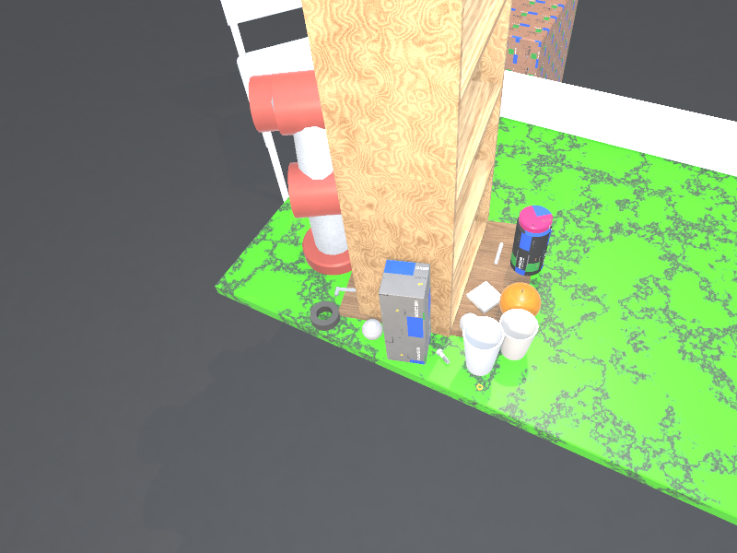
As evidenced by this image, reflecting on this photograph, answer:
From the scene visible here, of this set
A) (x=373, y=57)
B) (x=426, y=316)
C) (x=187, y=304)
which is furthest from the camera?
(x=187, y=304)

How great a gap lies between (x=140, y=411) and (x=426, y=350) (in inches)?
50.01

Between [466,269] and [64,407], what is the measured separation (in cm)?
152.2

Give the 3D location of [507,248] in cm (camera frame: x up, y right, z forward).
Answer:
(5.9, 28.9, 121.3)

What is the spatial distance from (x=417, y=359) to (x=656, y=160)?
0.75 meters

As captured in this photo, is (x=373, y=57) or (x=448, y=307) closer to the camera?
(x=373, y=57)

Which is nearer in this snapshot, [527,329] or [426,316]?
[426,316]

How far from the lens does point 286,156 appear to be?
8.591 feet

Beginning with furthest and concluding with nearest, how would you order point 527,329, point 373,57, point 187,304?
point 187,304, point 527,329, point 373,57

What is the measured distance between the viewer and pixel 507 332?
106.1 cm

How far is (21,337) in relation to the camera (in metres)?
2.15

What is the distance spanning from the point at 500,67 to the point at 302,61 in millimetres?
1463

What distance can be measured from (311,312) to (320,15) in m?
0.61

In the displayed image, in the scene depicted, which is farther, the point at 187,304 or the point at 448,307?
the point at 187,304

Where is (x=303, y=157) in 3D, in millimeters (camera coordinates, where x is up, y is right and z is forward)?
(213, -116, 1039)

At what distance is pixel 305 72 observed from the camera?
0.99 meters

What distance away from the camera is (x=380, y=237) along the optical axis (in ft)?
3.06

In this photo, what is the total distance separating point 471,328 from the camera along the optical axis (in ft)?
3.31

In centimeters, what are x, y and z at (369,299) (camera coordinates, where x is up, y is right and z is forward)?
(-4.2, 0.3, 109.5)

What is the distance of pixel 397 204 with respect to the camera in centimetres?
85.4

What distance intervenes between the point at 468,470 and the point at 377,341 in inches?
31.48

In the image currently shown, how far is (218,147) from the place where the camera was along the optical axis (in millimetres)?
2696

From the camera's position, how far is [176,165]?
8.693ft
